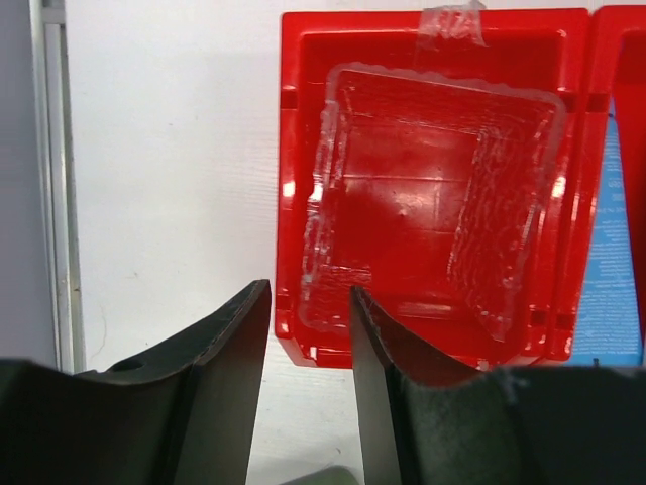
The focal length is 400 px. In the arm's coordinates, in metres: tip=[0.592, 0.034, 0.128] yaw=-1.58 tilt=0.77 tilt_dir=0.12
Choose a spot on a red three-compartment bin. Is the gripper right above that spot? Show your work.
Red three-compartment bin: at (563, 53)
Spot straight below the gripper: (335, 253)
Gap right in the picture ≈ 0.095 m
Gap up in the picture ≈ 0.092 m
Picture right, in the arm's axes = (cos(yaw), sin(yaw)) = (cos(-1.58), sin(-1.58)) = (-0.009, -1.000)
Picture up, in the arm's axes = (-sin(yaw), cos(yaw)) = (1.000, -0.009)
Move = gap right × picture right + gap up × picture up = 0.095 × (-0.009, -1.000) + 0.092 × (1.000, -0.009) = (0.091, -0.096) m
Target = tip + move = (0.592, 0.034) + (0.091, -0.096) = (0.683, -0.062) m
Distance to move = √(0.091² + (-0.096)²) = 0.132 m
Lined up (within 0.02 m)? 0.132 ≥ 0.02, so no
